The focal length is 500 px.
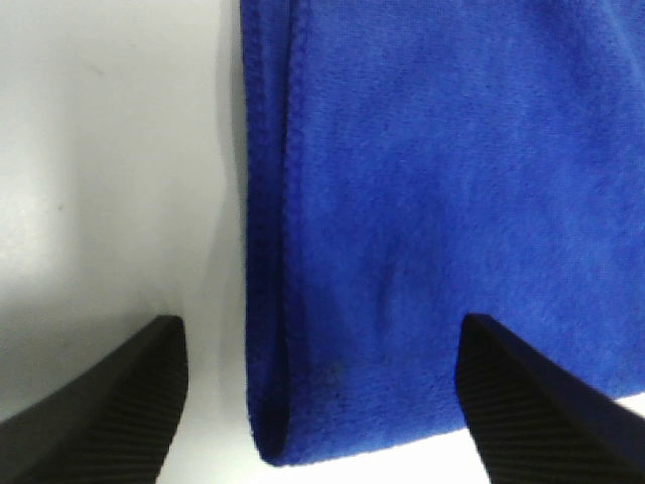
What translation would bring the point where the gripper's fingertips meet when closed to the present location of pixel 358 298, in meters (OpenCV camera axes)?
(0.010, -0.011, 0.011)

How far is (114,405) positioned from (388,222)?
0.267ft

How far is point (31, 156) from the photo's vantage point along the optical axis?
0.347 feet

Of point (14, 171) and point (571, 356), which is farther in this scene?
point (571, 356)

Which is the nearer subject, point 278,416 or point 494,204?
point 278,416

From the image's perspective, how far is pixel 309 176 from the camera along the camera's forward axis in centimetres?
12.5

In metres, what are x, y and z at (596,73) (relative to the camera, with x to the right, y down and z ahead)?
(0.089, -0.047, 0.162)

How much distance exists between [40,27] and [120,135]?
0.026 m

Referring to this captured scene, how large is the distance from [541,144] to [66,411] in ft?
0.477

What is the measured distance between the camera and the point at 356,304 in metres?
0.131

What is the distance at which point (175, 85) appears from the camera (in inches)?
4.56

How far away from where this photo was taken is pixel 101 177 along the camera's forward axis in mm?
111

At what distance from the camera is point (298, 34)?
12.3 cm

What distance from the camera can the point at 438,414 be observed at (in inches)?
5.48

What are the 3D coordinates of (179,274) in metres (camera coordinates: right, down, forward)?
(-0.034, 0.013, 0.120)

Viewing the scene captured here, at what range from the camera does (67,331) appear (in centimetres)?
11.1

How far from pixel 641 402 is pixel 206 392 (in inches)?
6.57

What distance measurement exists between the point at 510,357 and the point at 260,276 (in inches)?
2.32

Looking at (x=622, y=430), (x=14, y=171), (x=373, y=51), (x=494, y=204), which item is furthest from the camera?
(x=494, y=204)

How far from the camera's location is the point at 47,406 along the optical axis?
3.08 inches

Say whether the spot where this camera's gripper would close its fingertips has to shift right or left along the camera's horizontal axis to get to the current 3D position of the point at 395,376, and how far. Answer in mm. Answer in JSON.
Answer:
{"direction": "right", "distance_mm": 20}

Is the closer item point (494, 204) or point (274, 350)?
point (274, 350)

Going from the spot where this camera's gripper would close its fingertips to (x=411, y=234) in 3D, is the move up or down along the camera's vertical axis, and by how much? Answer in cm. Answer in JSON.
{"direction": "up", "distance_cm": 2.8}

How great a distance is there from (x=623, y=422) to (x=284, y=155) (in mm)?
85

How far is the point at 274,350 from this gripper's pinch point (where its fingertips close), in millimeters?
11

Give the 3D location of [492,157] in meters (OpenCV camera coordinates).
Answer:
(0.052, -0.019, 0.151)

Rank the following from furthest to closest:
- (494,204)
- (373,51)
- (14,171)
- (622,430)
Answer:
(494,204) → (373,51) → (14,171) → (622,430)
